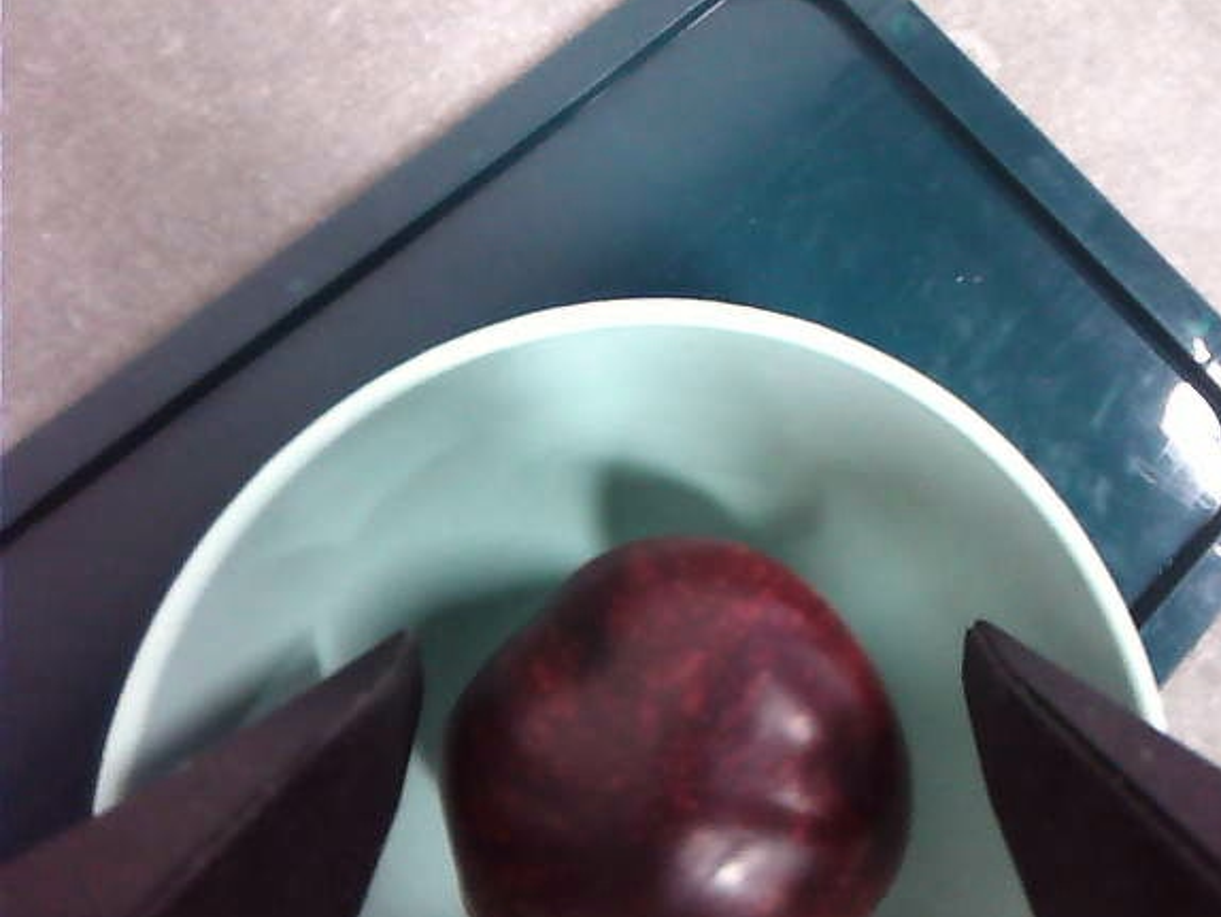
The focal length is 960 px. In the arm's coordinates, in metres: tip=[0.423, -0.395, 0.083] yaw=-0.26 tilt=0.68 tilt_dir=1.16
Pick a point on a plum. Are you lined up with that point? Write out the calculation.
Plum: at (677, 747)
Going straight down, the gripper lands at: (704, 654)
Error right in the image: about -0.005 m
Error up in the image: about -0.011 m
Image right, in the arm's axes = (cos(yaw), sin(yaw)) = (cos(-0.26), sin(-0.26)) = (0.966, -0.257)
Image up, in the arm's axes = (-sin(yaw), cos(yaw)) = (0.257, 0.966)
Move = error right * image right + error up * image up = -0.005 * (0.966, -0.257) + (-0.011) * (0.257, 0.966) = (-0.008, -0.009) m
Target = tip + move = (0.423, -0.395) + (-0.008, -0.009) = (0.415, -0.404) m
Length of the move = sqrt((-0.008)^2 + (-0.009)^2) = 0.012 m
Lined up (within 0.02 m)? 0.012 < 0.02, so yes
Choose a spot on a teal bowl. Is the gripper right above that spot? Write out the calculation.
Teal bowl: at (641, 401)
Going straight down, the gripper lands at: (704, 654)
Error right in the image: about -0.009 m
Error up in the image: about 0.037 m
Image right, in the arm's axes = (cos(yaw), sin(yaw)) = (cos(-0.26), sin(-0.26)) = (0.966, -0.257)
Image up, in the arm's axes = (-sin(yaw), cos(yaw)) = (0.257, 0.966)
Move = error right * image right + error up * image up = -0.009 * (0.966, -0.257) + 0.037 * (0.257, 0.966) = (0.001, 0.038) m
Target = tip + move = (0.423, -0.395) + (0.001, 0.038) = (0.424, -0.357) m
Length of the move = sqrt(0.001^2 + 0.038^2) = 0.038 m
Lined up (within 0.02 m)? 0.038 >= 0.02, so no
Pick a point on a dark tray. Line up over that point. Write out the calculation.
Dark tray: at (894, 190)
Going straight down, the gripper lands at: (704, 654)
Error right in the image: about 0.044 m
Error up in the image: about 0.096 m
Image right, in the arm's axes = (cos(yaw), sin(yaw)) = (cos(-0.26), sin(-0.26)) = (0.966, -0.257)
Image up, in the arm's axes = (-sin(yaw), cos(yaw)) = (0.257, 0.966)
Move = error right * image right + error up * image up = 0.044 * (0.966, -0.257) + 0.096 * (0.257, 0.966) = (0.067, 0.081) m
Target = tip + move = (0.423, -0.395) + (0.067, 0.081) = (0.490, -0.314) m
Length of the move = sqrt(0.067^2 + 0.081^2) = 0.105 m
Lined up already (within 0.02 m)? 0.105 >= 0.02, so no
